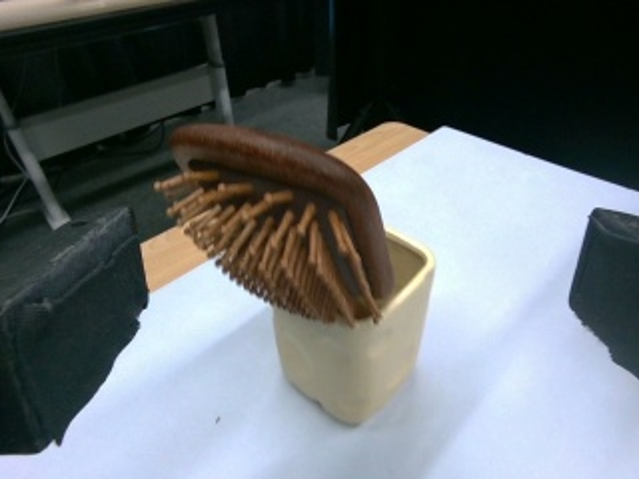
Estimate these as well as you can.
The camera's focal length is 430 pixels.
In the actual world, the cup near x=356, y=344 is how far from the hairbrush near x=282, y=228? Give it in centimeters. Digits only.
9.6
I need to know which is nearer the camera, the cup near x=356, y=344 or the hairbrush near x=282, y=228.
hairbrush
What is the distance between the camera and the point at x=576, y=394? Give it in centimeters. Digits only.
30.4
